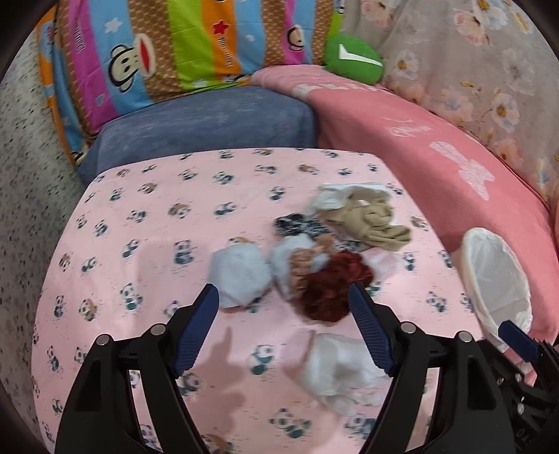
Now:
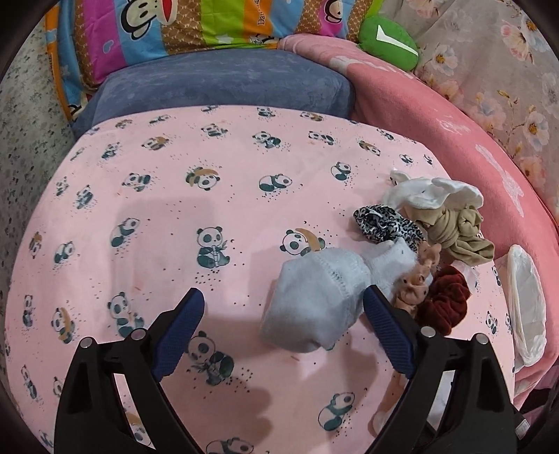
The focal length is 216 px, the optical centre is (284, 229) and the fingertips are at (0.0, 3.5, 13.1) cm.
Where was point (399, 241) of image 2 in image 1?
[297, 235]
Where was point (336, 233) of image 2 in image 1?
[265, 237]
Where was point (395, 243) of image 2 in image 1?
[291, 237]
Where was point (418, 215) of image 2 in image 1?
[327, 216]
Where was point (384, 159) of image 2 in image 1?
[320, 176]
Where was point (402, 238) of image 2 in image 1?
[305, 233]
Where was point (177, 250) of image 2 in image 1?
[163, 256]
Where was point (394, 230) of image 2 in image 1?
[301, 229]
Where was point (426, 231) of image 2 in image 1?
[339, 227]
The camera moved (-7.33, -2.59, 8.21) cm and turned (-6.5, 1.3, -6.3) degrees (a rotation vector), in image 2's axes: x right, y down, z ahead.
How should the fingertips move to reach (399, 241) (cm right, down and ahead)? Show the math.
In image 1: (297, 235)
Lens distortion: too large to triangulate
Depth by eye ≈ 13.9 cm
Right of the camera ≈ 8.2 cm
Down from the camera ≈ 0.9 cm
Offset = (right, down, depth) - fingertips = (8.2, 0.9, 13.9) - (0.0, 3.5, 13.1) = (8.2, -2.6, 0.8) cm
Would the fingertips close on that exact spot? no
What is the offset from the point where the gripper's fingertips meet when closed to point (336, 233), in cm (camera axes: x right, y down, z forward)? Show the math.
In image 1: (265, 237)
Lens distortion: small
Without the rotation = (265, 237) rotated by (6.5, -1.3, 6.3) degrees = (261, 210)
Shift in x = 261 - 336 = -75 px
Pixels from centre = 261 - 284 = -23 px
Depth = (focal length * move right - pixels from centre * move ahead) / shift = (216 * (-7.33) - (-23) * 8.21) / (-75) = (-1583.28 - (-188.83)) / (-75) = -1394.45 / (-75) = 18.6 cm
Right of the camera ≈ 4.6 cm
Down from the camera ≈ 0.4 cm
Offset = (right, down, depth) - fingertips = (4.6, 0.4, 18.6) - (0.0, 3.5, 13.1) = (4.6, -3.1, 5.5) cm
Would the fingertips close on that exact spot? no
